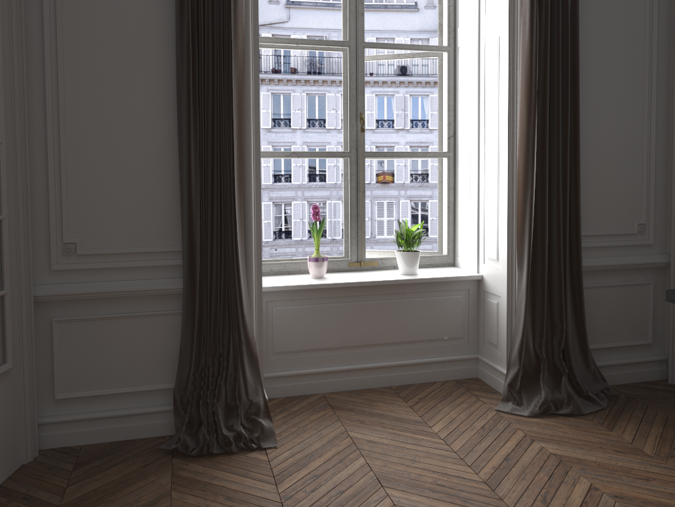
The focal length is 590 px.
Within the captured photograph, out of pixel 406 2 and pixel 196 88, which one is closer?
pixel 196 88

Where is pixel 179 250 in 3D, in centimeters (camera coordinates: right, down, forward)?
(-82, -2, 309)

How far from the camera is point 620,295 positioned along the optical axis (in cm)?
383

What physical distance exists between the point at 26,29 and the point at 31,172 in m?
0.69

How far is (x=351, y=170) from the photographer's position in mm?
3958

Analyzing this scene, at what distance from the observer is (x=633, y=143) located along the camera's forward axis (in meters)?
3.73

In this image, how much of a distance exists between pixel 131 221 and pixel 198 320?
61 cm

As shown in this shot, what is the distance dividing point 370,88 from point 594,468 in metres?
5.01

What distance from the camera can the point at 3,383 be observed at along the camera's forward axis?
8.82ft

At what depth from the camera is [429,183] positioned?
7.01 m

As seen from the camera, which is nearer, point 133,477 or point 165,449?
point 133,477

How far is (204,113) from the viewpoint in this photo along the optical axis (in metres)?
3.00

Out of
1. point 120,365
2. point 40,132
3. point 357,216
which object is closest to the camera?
point 40,132

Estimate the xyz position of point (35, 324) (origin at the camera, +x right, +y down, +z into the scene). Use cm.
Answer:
(-149, 35, 297)

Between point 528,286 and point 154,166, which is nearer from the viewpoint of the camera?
point 154,166

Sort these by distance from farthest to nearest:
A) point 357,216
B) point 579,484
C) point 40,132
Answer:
point 357,216, point 40,132, point 579,484

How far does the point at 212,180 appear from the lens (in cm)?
303

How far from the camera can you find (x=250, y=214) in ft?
10.2

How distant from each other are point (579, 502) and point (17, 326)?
258cm

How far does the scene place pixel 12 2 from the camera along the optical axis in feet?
8.55

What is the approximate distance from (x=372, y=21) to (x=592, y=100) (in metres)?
3.74

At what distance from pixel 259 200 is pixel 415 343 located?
1462 mm

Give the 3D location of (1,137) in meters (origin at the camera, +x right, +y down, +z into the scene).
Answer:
(-1.48, -0.51, 2.57)
